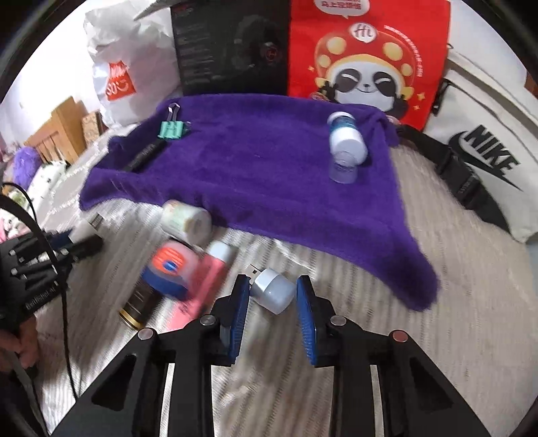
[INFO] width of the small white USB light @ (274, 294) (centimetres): 3
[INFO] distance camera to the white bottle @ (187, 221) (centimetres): 14
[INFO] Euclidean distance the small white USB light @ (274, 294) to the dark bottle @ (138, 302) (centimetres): 10
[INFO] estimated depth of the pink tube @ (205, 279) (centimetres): 13
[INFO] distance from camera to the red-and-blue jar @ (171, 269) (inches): 5
